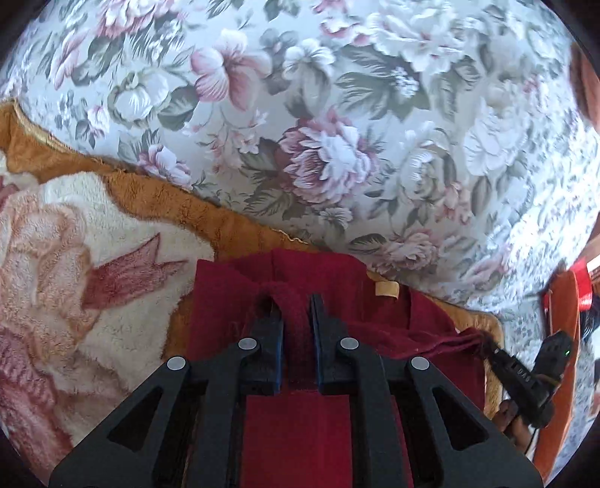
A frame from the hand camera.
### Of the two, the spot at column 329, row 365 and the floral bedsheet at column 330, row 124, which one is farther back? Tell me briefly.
The more distant is the floral bedsheet at column 330, row 124.

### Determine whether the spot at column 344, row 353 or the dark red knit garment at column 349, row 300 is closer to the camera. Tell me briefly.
That would be the spot at column 344, row 353.

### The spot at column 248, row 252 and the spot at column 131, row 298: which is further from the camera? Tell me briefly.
The more distant is the spot at column 248, row 252.

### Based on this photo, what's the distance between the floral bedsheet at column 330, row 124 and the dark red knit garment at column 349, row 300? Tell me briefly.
Somewhere around 15.7 cm.

